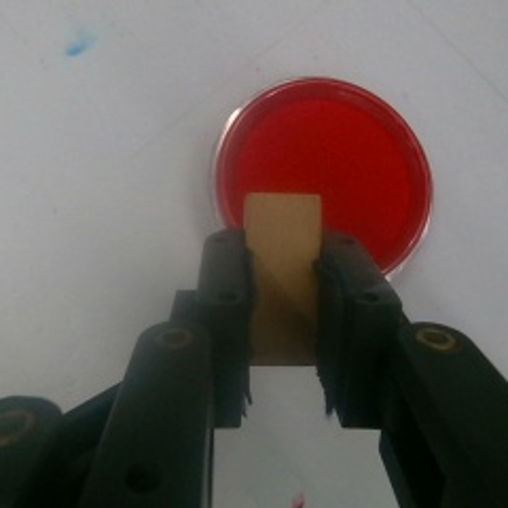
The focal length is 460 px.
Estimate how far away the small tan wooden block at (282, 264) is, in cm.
10.0
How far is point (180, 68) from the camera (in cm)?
17.5
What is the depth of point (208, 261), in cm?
9.4
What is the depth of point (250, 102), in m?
0.160
